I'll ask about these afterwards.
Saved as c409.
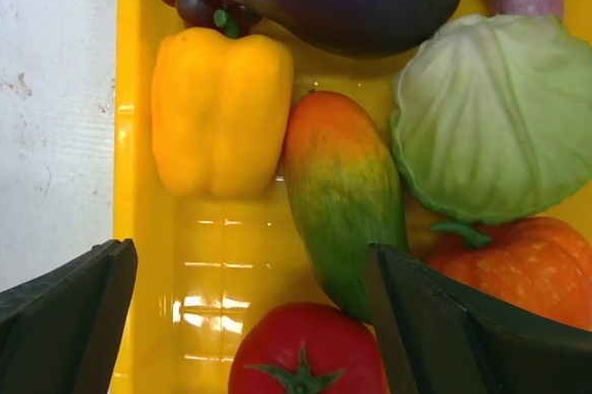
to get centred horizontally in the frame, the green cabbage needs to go left.
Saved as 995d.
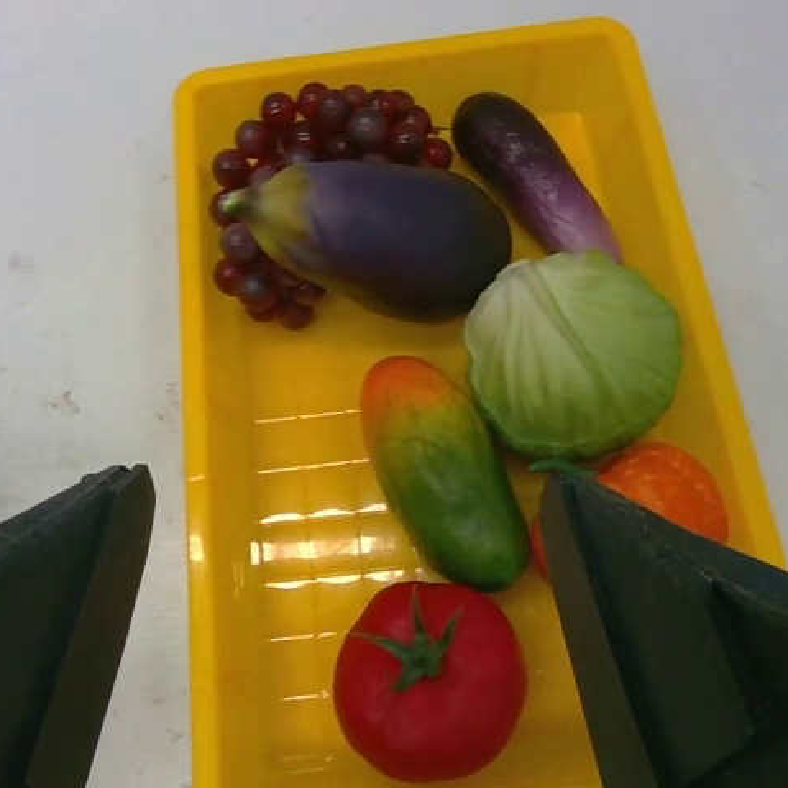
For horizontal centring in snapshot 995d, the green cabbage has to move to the left.
